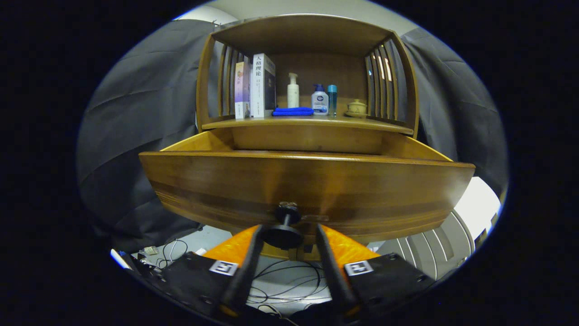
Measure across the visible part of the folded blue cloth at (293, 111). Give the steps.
Physical span ≈ 13.4 cm
Edges: (272, 112), (314, 111)
Span in pixels = √((314 − 272)² + (112 − 111)²) = 42 px
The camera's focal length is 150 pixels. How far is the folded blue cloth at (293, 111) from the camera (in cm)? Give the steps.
Distance = focal length × physical span ÷ span in pixels = 150 × 13.4 ÷ 42 = 47.9 cm
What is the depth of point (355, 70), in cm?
47.4
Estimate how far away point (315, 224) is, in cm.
16.0
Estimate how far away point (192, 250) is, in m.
0.730
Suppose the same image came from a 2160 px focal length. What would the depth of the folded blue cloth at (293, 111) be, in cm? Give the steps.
Distance = focal length × physical span ÷ span in pixels = 2160 × 13.4 ÷ 42 = 689.1 cm
